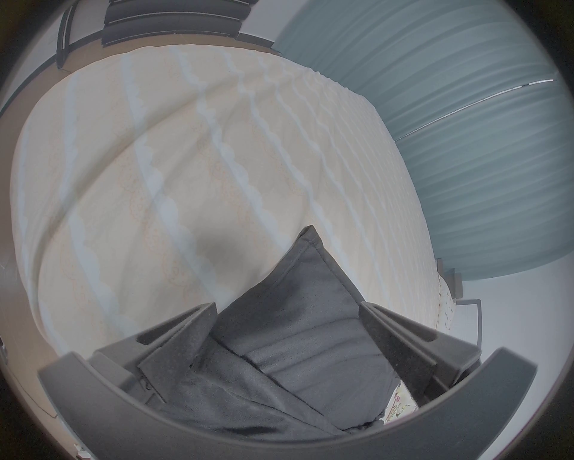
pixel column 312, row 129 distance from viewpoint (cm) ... 25.5
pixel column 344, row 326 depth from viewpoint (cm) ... 18.8
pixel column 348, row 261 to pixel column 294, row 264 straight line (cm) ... 10.7
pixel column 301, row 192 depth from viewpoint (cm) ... 19.7
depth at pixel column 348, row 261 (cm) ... 22.6
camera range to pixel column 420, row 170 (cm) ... 102.5
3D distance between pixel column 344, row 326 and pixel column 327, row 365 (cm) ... 5.8
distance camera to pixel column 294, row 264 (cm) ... 16.3
